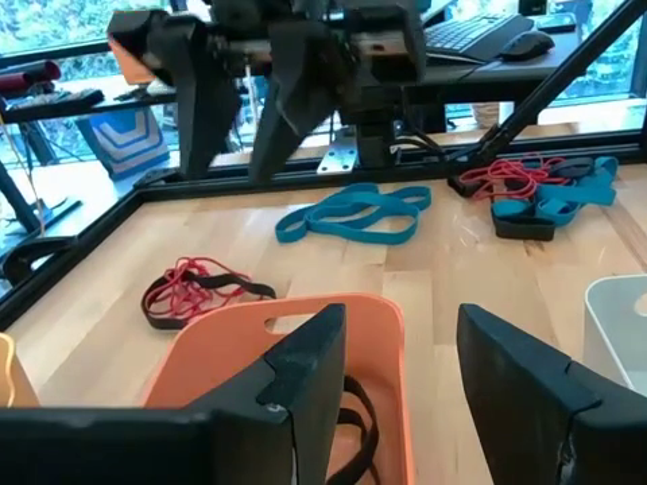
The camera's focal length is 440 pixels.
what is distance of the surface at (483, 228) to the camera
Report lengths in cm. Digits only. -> 46.2
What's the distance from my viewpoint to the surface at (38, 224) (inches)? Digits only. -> 111.8
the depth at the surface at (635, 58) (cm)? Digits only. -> 280.5
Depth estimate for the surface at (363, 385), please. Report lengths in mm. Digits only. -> 308
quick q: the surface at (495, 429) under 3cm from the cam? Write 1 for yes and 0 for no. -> 0
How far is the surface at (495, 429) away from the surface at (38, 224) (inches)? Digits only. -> 129.3
